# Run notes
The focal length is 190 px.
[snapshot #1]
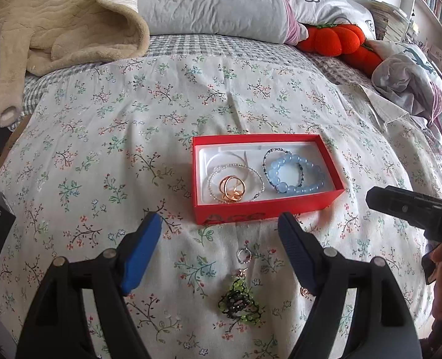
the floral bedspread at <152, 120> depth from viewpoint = 0.322 metres
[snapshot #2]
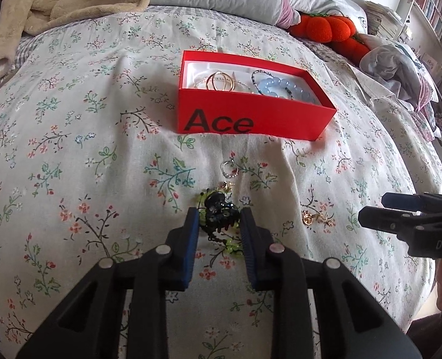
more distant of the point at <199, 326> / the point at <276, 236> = The point at <276, 236>
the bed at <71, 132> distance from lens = 0.156 metres
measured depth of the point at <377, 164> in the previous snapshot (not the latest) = 0.305 metres
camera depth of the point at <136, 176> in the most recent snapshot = 0.155 metres
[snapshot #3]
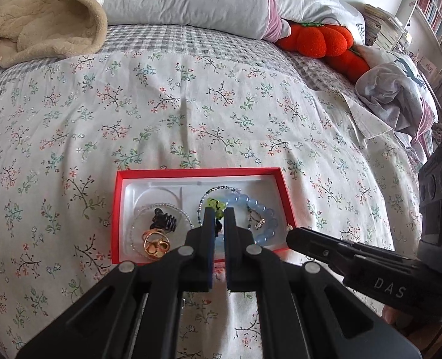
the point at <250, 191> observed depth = 0.208 metres
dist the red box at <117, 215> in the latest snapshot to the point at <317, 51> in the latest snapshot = 0.781 metres
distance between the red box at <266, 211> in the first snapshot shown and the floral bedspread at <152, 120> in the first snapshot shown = 0.255 metres
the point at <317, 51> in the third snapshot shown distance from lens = 0.526 metres
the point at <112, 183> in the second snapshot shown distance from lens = 0.147 metres
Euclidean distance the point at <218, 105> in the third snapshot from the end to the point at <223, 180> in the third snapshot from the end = 0.206 metres
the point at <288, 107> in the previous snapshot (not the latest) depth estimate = 0.175 metres
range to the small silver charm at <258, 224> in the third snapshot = 0.193 metres
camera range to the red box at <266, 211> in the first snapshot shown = 0.208 metres
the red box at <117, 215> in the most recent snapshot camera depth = 0.156 metres
